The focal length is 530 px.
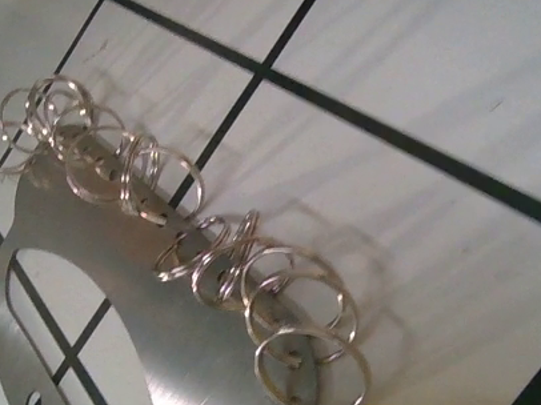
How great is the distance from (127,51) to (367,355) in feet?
0.454

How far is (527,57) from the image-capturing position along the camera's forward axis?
109 mm

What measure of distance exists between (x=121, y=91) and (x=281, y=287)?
100 millimetres

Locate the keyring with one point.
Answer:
(291, 360)

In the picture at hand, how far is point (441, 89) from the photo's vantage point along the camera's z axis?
0.117 m

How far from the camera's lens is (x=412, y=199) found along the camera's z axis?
0.112m

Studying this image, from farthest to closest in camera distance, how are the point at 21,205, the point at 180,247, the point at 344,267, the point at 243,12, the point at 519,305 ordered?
the point at 21,205 > the point at 243,12 > the point at 180,247 > the point at 344,267 > the point at 519,305

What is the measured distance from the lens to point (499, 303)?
9.6 centimetres

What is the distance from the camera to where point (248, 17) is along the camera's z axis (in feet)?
0.524

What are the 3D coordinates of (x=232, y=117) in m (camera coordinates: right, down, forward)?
(-0.011, -0.023, 0.149)

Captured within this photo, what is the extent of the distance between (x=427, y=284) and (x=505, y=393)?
0.079 ft

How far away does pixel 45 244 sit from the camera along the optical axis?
176 millimetres

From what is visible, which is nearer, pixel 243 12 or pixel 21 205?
pixel 243 12

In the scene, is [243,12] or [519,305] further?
[243,12]

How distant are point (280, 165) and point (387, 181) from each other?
0.096ft

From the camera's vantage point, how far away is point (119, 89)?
7.23 inches

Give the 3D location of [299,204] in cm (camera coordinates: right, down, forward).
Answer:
(0.7, 0.1, 12.7)

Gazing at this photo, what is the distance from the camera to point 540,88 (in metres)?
0.106
